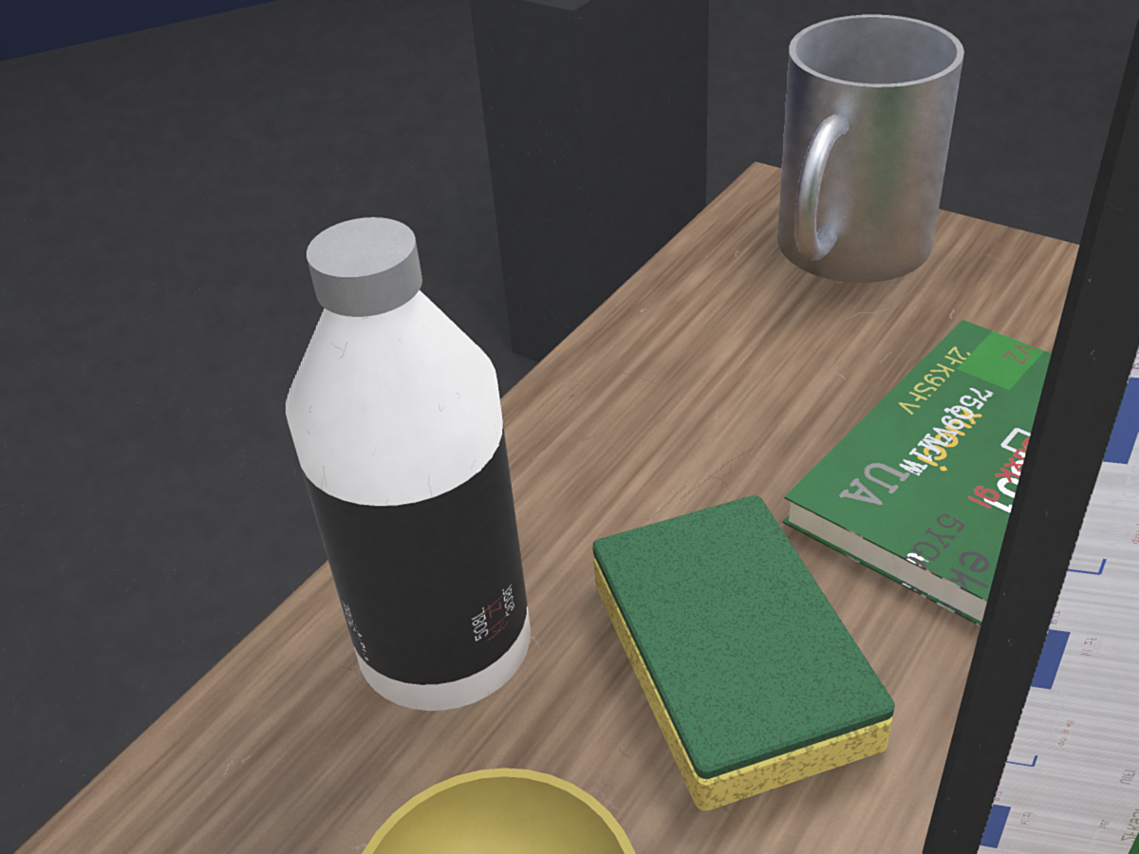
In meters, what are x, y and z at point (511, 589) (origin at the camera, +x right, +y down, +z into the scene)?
(-0.020, 0.055, 0.399)

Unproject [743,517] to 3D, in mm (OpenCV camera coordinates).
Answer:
(65, 34, 439)

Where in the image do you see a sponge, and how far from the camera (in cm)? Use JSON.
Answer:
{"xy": [738, 652], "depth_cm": 39.3}

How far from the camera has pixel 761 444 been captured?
505 mm

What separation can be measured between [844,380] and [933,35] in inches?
6.95

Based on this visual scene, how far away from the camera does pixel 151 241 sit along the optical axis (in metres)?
2.239

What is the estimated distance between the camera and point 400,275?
12.58 inches

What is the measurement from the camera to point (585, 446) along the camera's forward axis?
0.511 metres

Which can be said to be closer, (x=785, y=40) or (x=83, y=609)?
(x=83, y=609)

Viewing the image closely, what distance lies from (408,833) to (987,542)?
23.2 centimetres

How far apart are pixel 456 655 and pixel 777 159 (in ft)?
6.775

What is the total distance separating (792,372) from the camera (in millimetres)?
540

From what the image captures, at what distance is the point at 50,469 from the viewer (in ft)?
5.795

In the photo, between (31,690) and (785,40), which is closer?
(31,690)

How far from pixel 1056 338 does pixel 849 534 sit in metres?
0.287

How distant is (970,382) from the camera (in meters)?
0.504

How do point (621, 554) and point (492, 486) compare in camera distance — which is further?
point (621, 554)

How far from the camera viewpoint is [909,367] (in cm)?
53.7
